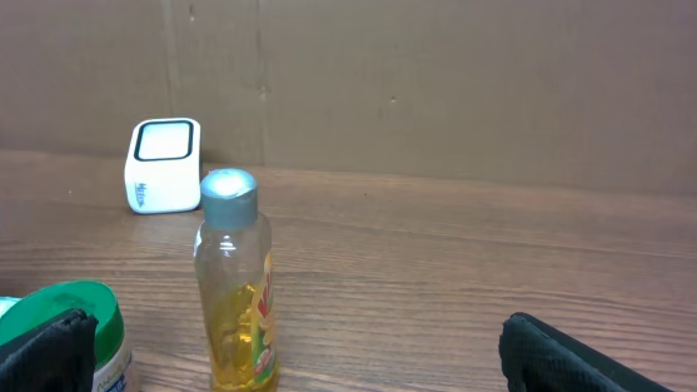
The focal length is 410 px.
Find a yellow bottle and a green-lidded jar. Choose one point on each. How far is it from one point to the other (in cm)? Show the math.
Yellow bottle: pixel (234, 237), depth ≈ 22.5 cm
Green-lidded jar: pixel (88, 296), depth ≈ 25.3 cm
Difference across the image ≈ 10.5 cm
Depth difference = 25.3 − 22.5 = 2.8 cm
Total distance = √(difference across the image² + depth difference²) = √(10.5² + 2.8²) = 10.9 cm
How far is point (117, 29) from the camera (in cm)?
60.8
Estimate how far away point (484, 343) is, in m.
0.327
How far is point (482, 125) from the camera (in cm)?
57.5
